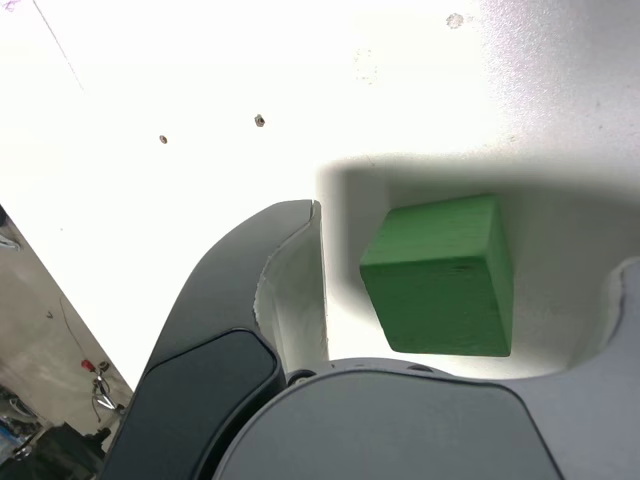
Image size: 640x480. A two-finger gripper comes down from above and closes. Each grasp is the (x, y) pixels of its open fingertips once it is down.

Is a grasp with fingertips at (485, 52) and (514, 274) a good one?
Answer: No

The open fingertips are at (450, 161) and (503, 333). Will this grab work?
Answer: Yes

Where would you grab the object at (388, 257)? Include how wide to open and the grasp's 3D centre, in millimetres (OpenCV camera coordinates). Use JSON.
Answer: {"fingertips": [[352, 228], [553, 292]], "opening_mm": 76, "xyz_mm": [49, 7, 148]}

